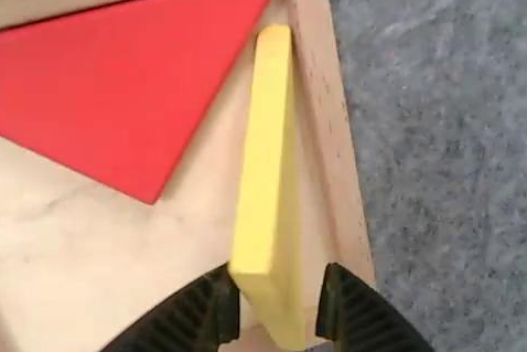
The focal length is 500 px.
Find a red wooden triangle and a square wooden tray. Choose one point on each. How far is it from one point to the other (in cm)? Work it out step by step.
Red wooden triangle: pixel (106, 80), depth: about 13.0 cm
Square wooden tray: pixel (324, 100), depth: about 14.7 cm
Gap across the image: about 5.8 cm
Depth gap = 14.7 - 13.0 = 1.7 cm
Total distance = sqrt(gap across the image^2 + depth gap^2) = sqrt(5.8^2 + 1.7^2) = 6.0 cm
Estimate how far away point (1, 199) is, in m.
0.139
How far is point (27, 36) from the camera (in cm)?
12.3
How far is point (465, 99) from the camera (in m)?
0.166
